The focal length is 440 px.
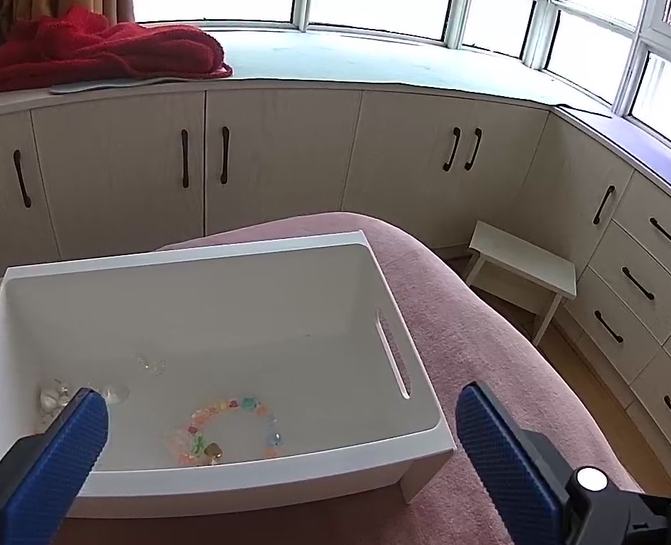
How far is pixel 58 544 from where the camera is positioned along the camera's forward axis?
211mm

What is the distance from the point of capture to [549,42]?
170.2cm

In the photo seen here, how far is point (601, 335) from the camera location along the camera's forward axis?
1147 mm

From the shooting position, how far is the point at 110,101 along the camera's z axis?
2.277 ft

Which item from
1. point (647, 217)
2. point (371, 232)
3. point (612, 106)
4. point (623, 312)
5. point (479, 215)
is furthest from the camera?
point (612, 106)

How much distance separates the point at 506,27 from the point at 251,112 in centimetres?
152.7

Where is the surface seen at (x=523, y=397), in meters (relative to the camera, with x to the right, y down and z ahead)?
(0.166, 0.108, 0.344)

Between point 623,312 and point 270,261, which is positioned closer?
point 270,261

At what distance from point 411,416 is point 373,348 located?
0.248 ft

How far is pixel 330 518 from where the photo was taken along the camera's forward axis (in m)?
0.267

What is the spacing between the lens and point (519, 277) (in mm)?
1222

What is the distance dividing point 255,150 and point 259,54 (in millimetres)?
298

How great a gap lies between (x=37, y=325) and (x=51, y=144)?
22.83 inches

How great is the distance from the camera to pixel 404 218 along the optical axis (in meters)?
1.231

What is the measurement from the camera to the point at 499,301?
1320mm

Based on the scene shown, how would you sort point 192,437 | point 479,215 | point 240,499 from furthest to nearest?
1. point 479,215
2. point 192,437
3. point 240,499

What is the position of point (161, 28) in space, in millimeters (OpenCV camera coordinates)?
(-357, -523, 766)

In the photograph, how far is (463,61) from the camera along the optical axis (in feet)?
4.576

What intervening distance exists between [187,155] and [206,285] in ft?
2.026

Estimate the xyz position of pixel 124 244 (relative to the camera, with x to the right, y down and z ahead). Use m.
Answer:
(-0.479, -0.062, 0.909)

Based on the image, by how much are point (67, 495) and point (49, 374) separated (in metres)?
0.301

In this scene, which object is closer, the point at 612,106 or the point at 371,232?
the point at 371,232
